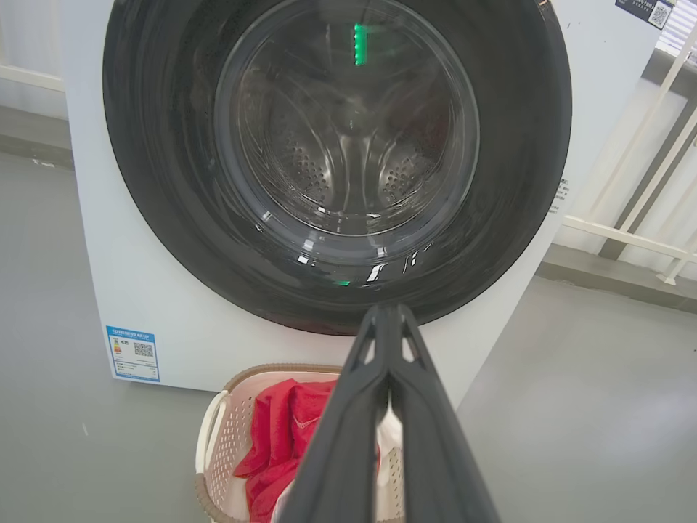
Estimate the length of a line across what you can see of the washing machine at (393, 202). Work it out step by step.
Real size ≈ 59.7 cm
Endpoints: (80, 202), (569, 202)
Size in the image = 569 − 80 = 489 px
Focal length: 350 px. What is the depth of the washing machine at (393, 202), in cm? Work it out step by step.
Distance = focal length × real size ÷ size in the image = 350 × 59.7 ÷ 489 = 42.7 cm
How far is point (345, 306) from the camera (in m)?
0.49
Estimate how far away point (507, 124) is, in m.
0.40
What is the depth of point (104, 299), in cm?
47.4
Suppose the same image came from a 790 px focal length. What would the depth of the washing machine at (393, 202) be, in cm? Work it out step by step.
Distance = focal length × real size ÷ size in the image = 790 × 59.7 ÷ 489 = 96.4 cm
